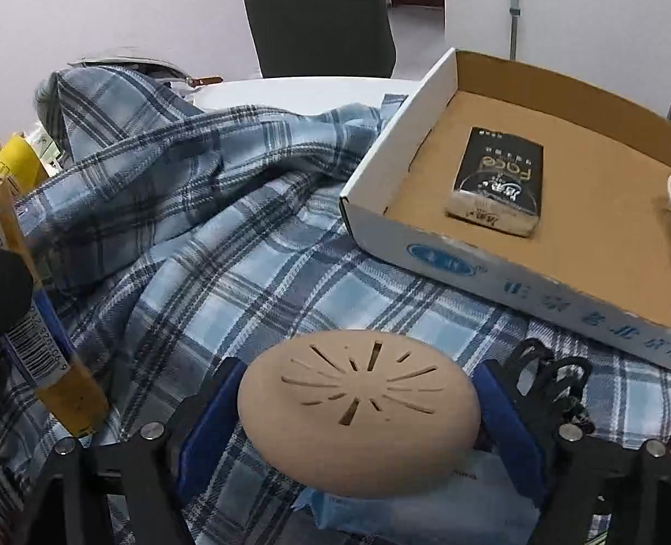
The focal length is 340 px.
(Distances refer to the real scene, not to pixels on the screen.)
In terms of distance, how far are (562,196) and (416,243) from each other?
0.11m

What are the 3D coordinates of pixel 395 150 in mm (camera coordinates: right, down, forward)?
(32, -66, 173)

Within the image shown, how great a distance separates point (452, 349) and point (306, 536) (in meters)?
0.10

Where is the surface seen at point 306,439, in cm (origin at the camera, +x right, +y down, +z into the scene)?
(-0.8, 4.5, 8.4)

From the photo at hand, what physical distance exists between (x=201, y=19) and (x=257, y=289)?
1933mm

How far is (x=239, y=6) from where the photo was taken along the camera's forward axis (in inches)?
58.81

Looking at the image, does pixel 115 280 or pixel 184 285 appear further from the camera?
pixel 115 280

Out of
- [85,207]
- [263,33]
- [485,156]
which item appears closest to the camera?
[85,207]

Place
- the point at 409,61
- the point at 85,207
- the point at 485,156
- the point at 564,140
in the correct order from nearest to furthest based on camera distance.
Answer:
the point at 85,207 < the point at 485,156 < the point at 564,140 < the point at 409,61

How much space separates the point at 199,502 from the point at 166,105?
0.23m

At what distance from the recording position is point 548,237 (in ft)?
0.51

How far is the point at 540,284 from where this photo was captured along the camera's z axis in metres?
0.11

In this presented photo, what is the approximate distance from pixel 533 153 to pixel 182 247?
0.670ft

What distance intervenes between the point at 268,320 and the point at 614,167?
0.25 metres

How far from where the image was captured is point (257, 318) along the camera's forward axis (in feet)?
0.53

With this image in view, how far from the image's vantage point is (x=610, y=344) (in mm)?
116

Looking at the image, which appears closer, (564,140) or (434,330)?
(434,330)

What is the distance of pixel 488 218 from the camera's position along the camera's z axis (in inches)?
6.32

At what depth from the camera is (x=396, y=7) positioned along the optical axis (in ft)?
9.63

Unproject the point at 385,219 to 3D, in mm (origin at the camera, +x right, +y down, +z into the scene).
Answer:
(20, -22, 135)

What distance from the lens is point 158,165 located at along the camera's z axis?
17.0 centimetres

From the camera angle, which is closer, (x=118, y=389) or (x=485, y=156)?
(x=118, y=389)

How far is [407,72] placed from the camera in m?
1.85
